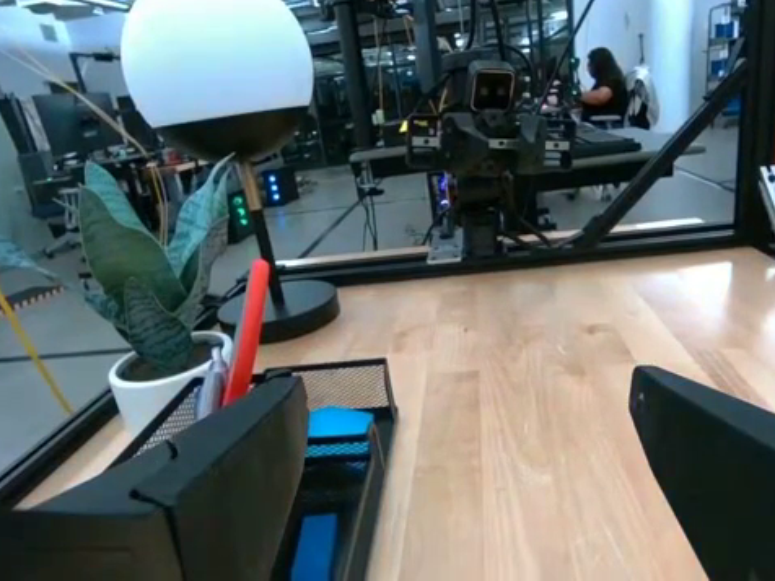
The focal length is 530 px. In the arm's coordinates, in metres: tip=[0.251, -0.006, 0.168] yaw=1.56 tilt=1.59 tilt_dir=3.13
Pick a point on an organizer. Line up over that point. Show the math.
Organizer: pixel (334, 427)
Spot straight below the gripper: below the picture
Offset right in the picture ≈ -0.094 m
Offset up in the picture ≈ 0.240 m
Picture right, in the arm's axes = (cos(yaw), sin(yaw)) = (cos(1.56), sin(1.56)) = (0.011, 1.000)
Picture up, in the arm's axes = (-sin(yaw), cos(yaw)) = (-1.000, 0.011)
Move = offset right × picture right + offset up × picture up = -0.094 × (0.011, 1.000) + 0.240 × (-1.000, 0.011) = (-0.241, -0.091) m
New position = tip + move = (0.251, -0.006) + (-0.241, -0.091) = (0.010, -0.097) m
Distance to move = √((-0.241)² + (-0.091)²) = 0.258 m
Lined up already (within 0.02 m)? 0.258 ≥ 0.02, so no
